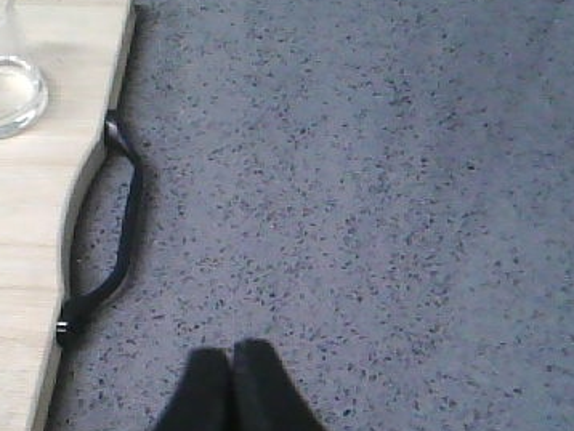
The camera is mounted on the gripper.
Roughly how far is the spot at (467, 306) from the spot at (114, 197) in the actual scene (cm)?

15.7 centimetres.

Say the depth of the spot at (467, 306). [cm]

32.1 centimetres.

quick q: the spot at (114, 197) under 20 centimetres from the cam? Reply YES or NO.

NO.

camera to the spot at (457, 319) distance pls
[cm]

31.8 centimetres.

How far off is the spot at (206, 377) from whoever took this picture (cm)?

10.1 centimetres.

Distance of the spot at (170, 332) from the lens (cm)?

31.3 centimetres.

